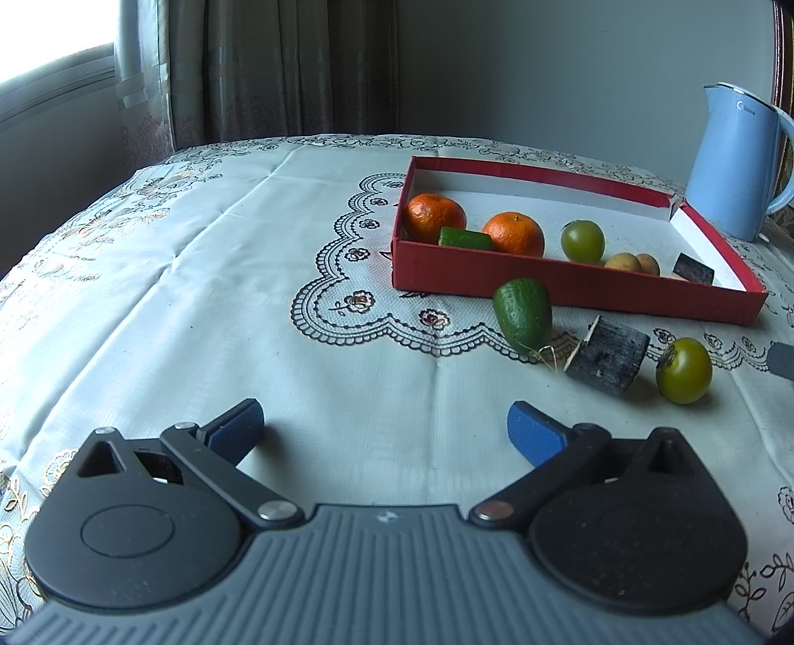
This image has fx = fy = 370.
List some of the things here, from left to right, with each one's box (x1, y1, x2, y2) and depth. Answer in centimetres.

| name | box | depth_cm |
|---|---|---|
| white tablecloth | [0, 135, 794, 632] | 23.7 |
| gray curtain | [115, 0, 398, 169] | 53.9 |
| red cardboard box | [392, 157, 768, 325] | 32.8 |
| green cucumber piece | [438, 227, 493, 251] | 21.7 |
| green cucumber piece | [493, 278, 552, 356] | 17.9 |
| green tomato | [561, 220, 605, 264] | 23.7 |
| small brown potato | [604, 253, 642, 272] | 21.2 |
| small brown potato | [636, 254, 660, 276] | 22.1 |
| green tomato | [656, 338, 713, 404] | 14.1 |

